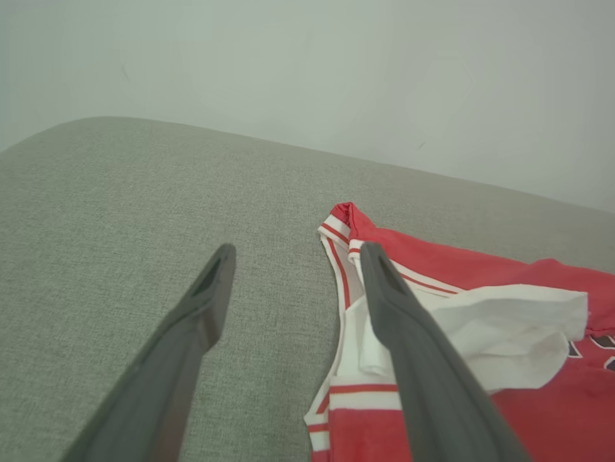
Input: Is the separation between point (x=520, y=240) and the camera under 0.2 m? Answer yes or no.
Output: No
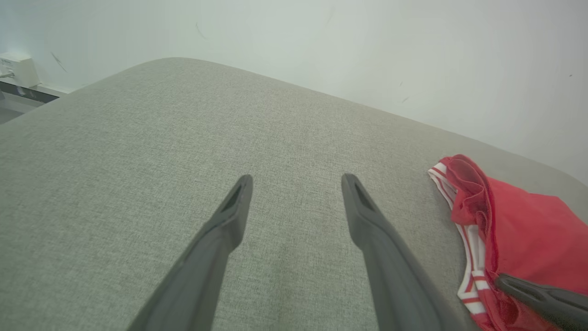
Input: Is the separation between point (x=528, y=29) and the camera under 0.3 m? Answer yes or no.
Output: No
